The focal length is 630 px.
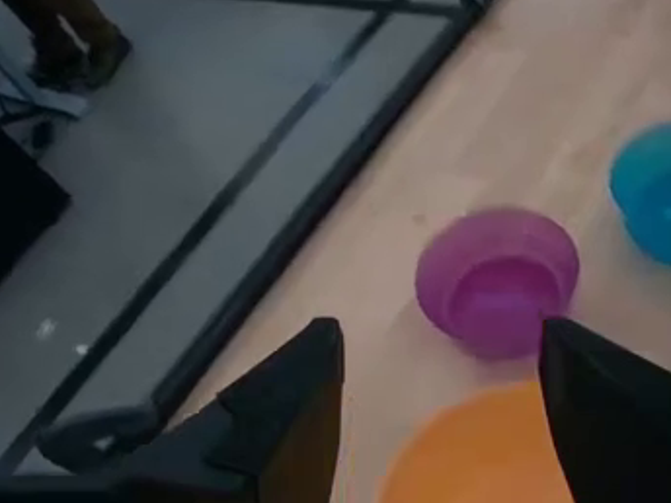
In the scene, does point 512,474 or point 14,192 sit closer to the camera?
point 512,474

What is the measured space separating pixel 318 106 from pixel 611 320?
1600mm

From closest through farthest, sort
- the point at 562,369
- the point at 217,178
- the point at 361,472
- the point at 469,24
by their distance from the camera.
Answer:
the point at 562,369 → the point at 361,472 → the point at 469,24 → the point at 217,178

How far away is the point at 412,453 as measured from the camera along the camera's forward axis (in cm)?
35.9

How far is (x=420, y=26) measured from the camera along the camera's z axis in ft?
6.58

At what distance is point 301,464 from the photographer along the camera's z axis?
0.247ft

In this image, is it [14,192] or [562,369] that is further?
[14,192]

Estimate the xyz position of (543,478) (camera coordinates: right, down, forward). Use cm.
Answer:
(12.3, 13.4, 36.5)

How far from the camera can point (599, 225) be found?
490 mm

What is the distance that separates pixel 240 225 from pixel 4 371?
73.4 cm

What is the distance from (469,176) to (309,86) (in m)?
1.54

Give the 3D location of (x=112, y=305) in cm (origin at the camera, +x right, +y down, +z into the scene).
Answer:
(-59.5, 14.3, 175.8)

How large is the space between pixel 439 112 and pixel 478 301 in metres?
0.24

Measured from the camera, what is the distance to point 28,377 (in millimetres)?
1712

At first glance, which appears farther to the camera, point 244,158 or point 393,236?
point 244,158

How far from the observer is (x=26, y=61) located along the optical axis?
103.41 inches

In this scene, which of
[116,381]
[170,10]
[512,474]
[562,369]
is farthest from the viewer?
[170,10]

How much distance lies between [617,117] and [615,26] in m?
0.14

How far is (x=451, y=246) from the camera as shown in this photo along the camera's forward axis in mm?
489

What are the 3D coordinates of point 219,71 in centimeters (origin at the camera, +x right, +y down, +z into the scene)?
(-40.7, -64.3, 227.7)

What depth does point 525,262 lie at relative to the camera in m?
0.49

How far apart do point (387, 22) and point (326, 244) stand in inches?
66.68

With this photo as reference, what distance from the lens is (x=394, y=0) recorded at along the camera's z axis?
2145mm
